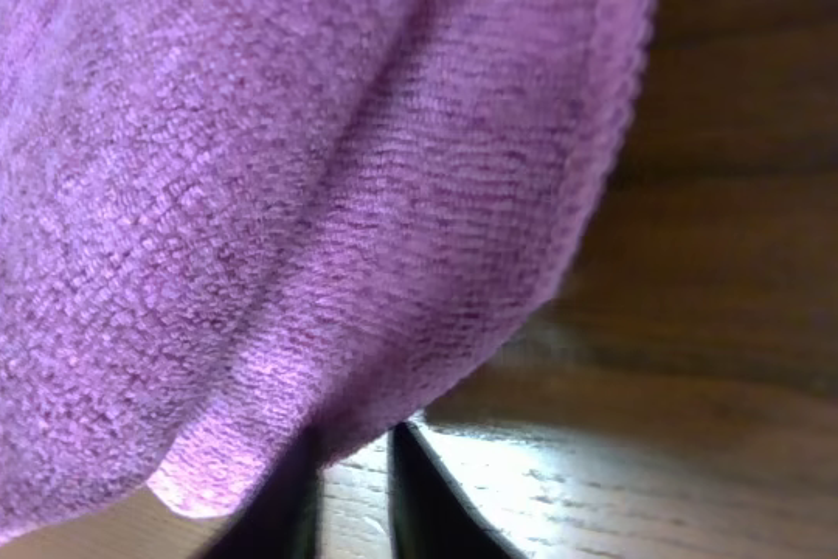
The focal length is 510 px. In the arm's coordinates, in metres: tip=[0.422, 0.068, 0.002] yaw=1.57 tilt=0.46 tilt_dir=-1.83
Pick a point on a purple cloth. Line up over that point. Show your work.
Purple cloth: pixel (222, 208)
Where the gripper would land: (350, 457)
Gap right in the image ~ -0.021 m
Gap up in the image ~ 0.047 m
Image right, in the arm's axes = (cos(yaw), sin(yaw)) = (cos(1.57), sin(1.57)) = (0.001, 1.000)
Image up, in the arm's axes = (-sin(yaw), cos(yaw)) = (-1.000, 0.001)
Move = gap right * image right + gap up * image up = -0.021 * (0.001, 1.000) + 0.047 * (-1.000, 0.001) = (-0.047, -0.021) m
New position = tip + move = (0.422, 0.068) + (-0.047, -0.021) = (0.375, 0.047) m
Distance to move = sqrt((-0.047)**2 + (-0.021)**2) = 0.051 m
Lined up before the move (within 0.02 m)? 0.051 >= 0.02, so no
